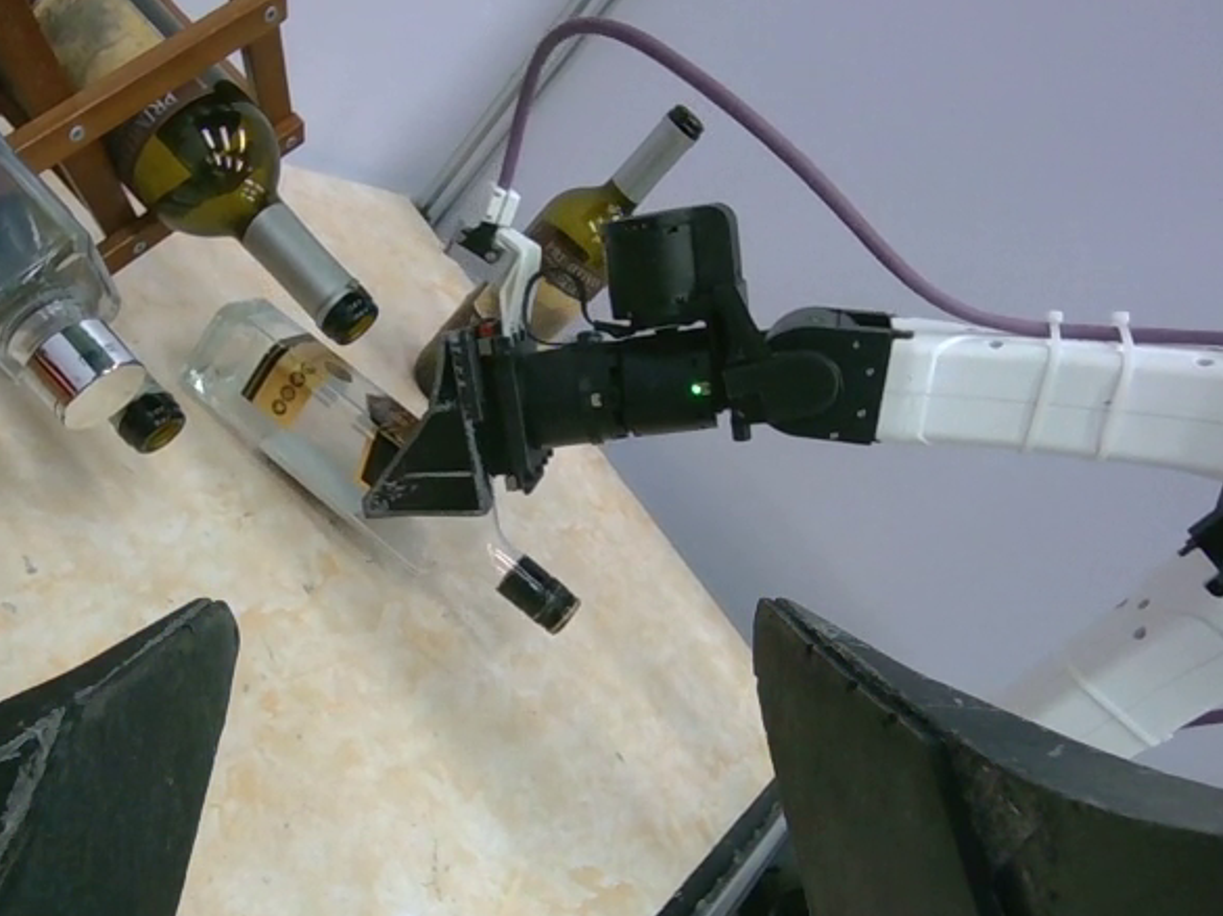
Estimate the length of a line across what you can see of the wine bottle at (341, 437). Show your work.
Real size ≈ 27.8 cm
Opposite edges: (206, 332), (570, 616)
Size in pixels = √((570 − 206)² + (616 − 332)²) = 462 px
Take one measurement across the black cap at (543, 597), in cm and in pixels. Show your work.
Real size ≈ 4.7 cm
Opposite edges: (508, 570), (569, 618)
Size in pixels = √((569 − 508)² + (618 − 570)²) = 78 px
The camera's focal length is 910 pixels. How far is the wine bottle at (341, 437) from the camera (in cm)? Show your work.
Distance = focal length × real size / size in pixels = 910 × 27.8 / 462 = 54.8 cm
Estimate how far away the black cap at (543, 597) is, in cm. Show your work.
Distance = focal length × real size / size in pixels = 910 × 4.7 / 78 = 54.8 cm
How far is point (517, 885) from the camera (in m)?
0.484
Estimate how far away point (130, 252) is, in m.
0.470
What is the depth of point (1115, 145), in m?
0.719
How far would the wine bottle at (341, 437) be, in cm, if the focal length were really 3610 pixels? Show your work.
Distance = focal length × real size / size in pixels = 3610 × 27.8 / 462 = 217.2 cm
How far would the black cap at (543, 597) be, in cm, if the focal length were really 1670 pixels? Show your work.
Distance = focal length × real size / size in pixels = 1670 × 4.7 / 78 = 100.6 cm
